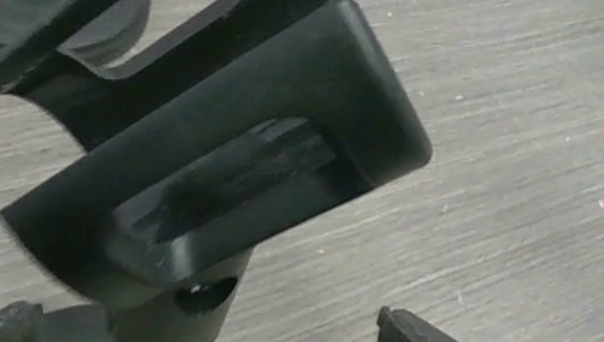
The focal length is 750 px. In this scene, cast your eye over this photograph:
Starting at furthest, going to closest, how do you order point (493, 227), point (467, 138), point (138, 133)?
point (467, 138), point (493, 227), point (138, 133)

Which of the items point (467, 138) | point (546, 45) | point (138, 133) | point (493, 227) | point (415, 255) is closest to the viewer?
point (138, 133)

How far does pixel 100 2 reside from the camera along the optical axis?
0.312ft

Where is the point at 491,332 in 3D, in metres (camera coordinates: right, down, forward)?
(0.082, 0.071, 0.330)

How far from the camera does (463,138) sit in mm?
396

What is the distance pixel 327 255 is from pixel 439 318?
0.055m

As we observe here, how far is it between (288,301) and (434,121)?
140 mm

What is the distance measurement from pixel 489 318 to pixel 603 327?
5.9 cm

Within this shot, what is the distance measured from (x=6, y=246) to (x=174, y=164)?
0.219 metres

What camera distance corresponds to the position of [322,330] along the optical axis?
0.302 metres

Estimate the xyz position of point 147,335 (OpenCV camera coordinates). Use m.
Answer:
(-0.029, 0.031, 0.134)

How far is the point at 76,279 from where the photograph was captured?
8.7cm

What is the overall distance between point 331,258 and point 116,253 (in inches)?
9.48

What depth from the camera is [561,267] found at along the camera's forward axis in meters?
0.365

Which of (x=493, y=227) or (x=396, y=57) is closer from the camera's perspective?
(x=493, y=227)

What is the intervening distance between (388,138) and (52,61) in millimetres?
48

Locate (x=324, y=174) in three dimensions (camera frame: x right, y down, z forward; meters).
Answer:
(0.002, 0.001, 0.090)

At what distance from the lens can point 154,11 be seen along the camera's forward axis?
0.376 metres

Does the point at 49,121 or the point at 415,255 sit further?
the point at 415,255

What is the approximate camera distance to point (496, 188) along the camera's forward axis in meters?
0.382

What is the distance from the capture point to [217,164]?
91mm

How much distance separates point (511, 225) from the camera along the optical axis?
1.215 feet

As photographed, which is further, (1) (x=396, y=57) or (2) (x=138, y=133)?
(1) (x=396, y=57)
